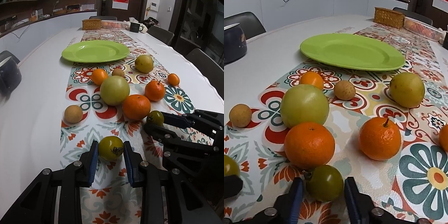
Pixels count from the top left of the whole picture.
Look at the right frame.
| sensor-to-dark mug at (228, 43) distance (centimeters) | 27.1 |
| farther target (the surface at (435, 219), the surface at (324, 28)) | surface at (324, 28) |
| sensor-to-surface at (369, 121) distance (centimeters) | 14.2 |
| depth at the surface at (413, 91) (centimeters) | 18.2 |
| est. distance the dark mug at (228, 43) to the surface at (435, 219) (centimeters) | 44.5 |
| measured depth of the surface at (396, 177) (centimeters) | 13.1 |
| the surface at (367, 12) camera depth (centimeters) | 165.7 |
